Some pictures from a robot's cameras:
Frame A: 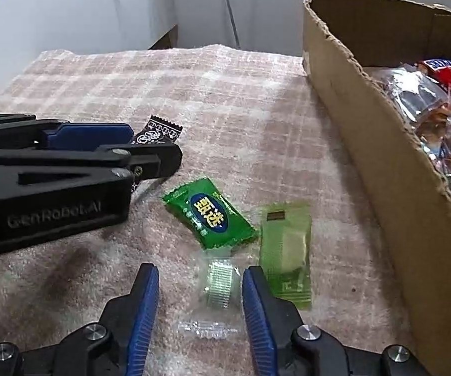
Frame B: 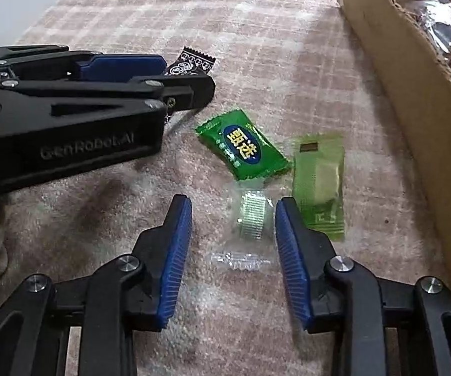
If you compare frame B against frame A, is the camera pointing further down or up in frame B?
Down

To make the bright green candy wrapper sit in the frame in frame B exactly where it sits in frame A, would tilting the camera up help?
Yes

